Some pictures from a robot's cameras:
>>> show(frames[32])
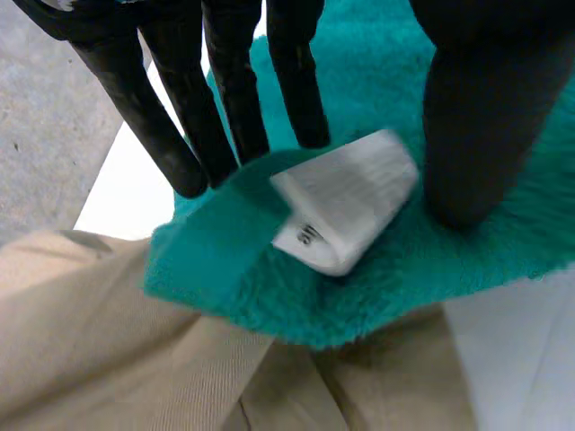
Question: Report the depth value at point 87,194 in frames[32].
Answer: 51.1 centimetres or so.

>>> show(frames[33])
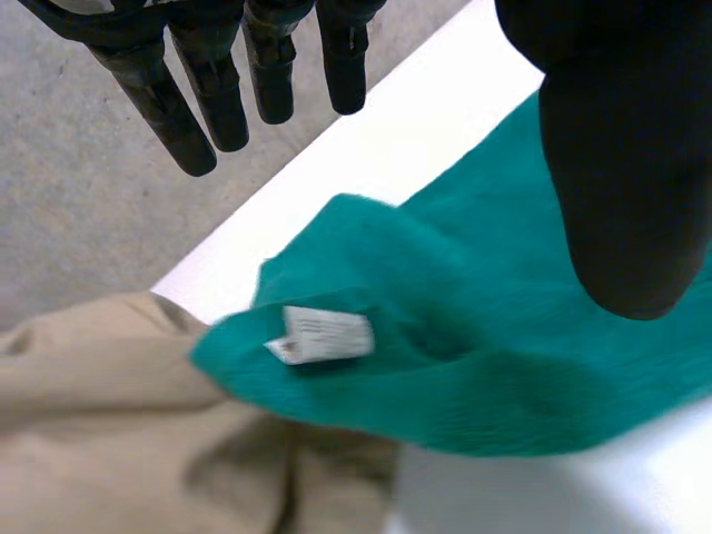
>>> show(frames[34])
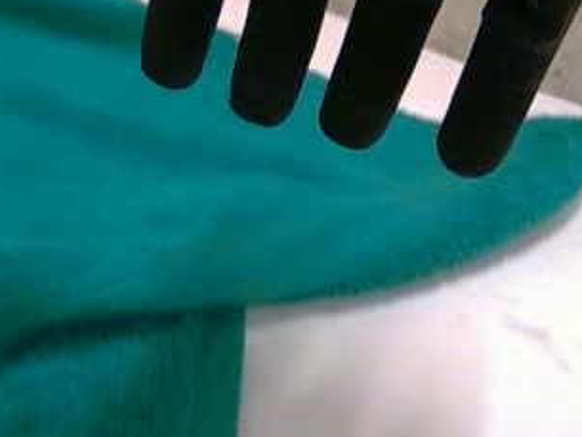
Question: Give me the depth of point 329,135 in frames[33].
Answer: 66.1 centimetres.

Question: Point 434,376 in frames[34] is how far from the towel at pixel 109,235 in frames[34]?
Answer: That's roughly 11.9 centimetres.

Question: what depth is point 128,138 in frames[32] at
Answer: Around 49.3 centimetres.

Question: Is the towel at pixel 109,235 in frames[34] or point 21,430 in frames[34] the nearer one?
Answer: That's point 21,430 in frames[34].

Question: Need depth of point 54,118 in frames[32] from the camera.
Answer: Somewhere near 46.2 centimetres.

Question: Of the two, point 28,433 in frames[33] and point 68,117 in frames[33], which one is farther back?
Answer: Point 68,117 in frames[33] is the more distant one.

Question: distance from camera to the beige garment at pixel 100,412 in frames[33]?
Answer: I'd say 20.8 centimetres.

